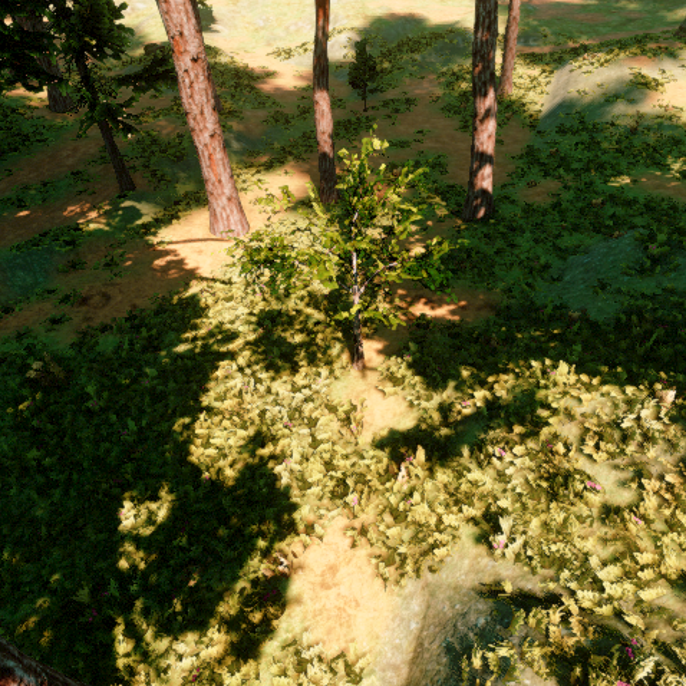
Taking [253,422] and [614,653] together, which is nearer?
[614,653]

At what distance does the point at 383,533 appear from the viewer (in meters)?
8.26

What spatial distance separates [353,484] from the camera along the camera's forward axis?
874 centimetres

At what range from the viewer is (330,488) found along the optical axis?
360 inches

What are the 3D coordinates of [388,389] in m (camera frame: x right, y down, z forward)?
(1.07, 1.01, 10.48)

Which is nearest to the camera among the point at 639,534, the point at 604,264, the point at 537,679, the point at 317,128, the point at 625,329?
the point at 537,679

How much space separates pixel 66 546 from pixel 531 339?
32.8ft

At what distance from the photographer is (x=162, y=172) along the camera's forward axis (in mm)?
19603

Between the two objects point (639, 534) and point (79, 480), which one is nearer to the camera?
point (639, 534)

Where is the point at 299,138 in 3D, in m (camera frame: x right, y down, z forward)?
(-2.14, -10.37, 22.56)

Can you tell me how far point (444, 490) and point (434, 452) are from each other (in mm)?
704

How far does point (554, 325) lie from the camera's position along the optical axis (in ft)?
35.5

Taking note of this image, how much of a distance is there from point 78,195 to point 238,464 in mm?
14411

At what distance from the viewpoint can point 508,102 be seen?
2314 centimetres

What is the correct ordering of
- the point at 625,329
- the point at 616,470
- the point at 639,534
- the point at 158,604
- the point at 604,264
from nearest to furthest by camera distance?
the point at 639,534, the point at 616,470, the point at 158,604, the point at 625,329, the point at 604,264

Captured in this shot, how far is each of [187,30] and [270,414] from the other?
10.5m

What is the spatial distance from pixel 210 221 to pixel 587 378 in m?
13.2

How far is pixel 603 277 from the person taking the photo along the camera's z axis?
431 inches

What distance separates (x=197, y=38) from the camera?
1245 centimetres

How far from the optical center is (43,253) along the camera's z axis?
15.4 metres

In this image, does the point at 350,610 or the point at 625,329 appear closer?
the point at 350,610

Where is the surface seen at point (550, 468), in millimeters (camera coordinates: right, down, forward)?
(3552, 2105, 7733)

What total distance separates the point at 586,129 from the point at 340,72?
17.4 metres
